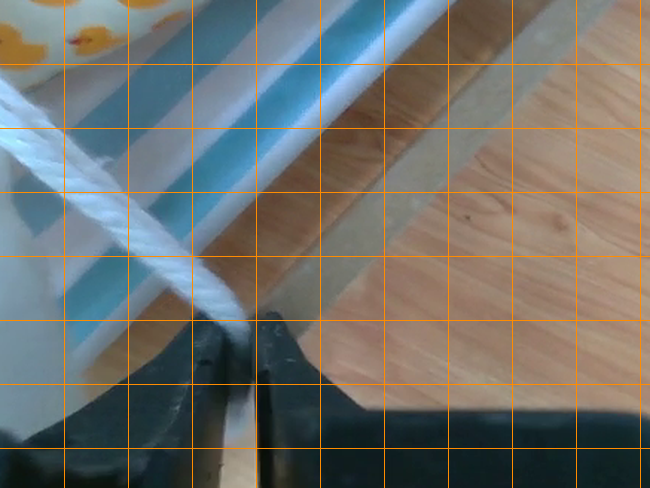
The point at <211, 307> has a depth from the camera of 126 millimetres.
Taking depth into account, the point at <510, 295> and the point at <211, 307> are 235 millimetres apart.
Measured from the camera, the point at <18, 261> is 130 millimetres away.
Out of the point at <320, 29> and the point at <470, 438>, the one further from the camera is the point at <320, 29>.
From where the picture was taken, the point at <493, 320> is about 326 millimetres away.
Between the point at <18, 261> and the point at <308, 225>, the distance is 193 millimetres.
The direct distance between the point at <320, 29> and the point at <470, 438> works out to 209 millimetres.
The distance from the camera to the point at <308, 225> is 315 millimetres.
